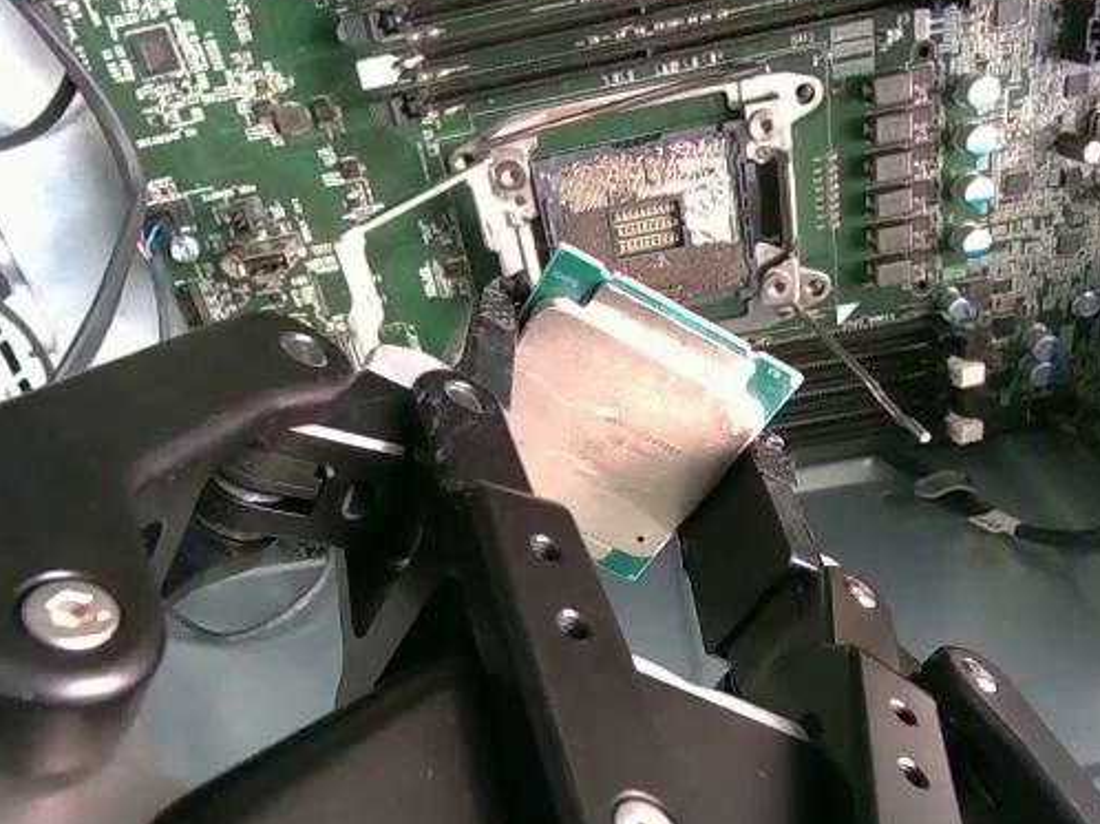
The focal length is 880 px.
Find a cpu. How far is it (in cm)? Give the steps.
Location: (648, 429)
Edge pixels: (515, 365), (717, 479)
Size in the image = sqrt((717 - 515)^2 + (479 - 365)^2) = 232 px
True size: about 4.0 cm
Depth = focal length * true size / size in the image = 880 * 4.0 / 232 = 15.2 cm
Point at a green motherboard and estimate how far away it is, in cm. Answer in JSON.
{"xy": [184, 65], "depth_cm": 23.1}
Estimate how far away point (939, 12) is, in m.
0.225
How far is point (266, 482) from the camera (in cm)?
10.4
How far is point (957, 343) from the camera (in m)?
0.257
